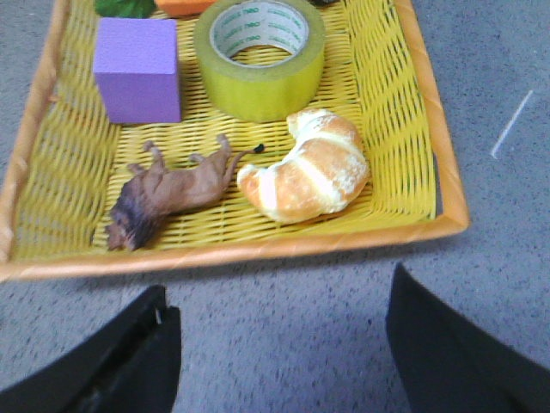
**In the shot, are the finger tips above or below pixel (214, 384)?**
above

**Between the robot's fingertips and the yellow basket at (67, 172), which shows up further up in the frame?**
the yellow basket at (67, 172)

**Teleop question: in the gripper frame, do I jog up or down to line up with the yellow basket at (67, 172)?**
down

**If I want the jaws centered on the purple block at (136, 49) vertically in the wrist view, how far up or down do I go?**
2.4 inches up

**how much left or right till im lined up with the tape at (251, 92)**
0.8 inches to the left

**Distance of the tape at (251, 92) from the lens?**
about 13.2 inches

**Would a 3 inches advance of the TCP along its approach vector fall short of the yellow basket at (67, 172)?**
yes

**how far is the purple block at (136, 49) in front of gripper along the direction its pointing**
about 9.8 inches

